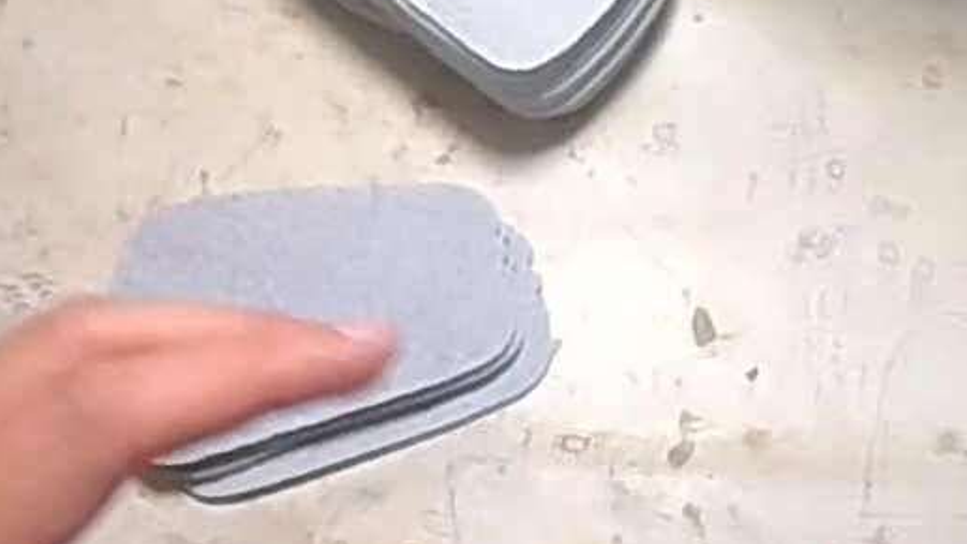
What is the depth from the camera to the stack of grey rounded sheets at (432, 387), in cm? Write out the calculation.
Edges: (157, 466), (548, 370)
Real span parallel to the image plane ≈ 10.7 cm
Span in pixels = sqrt((548 - 157)^2 + (466 - 370)^2) = 403 px
Focal length ≈ 1390 px
Depth = focal length * real span / span in pixels = 1390 * 10.7 / 403 = 36.9 cm
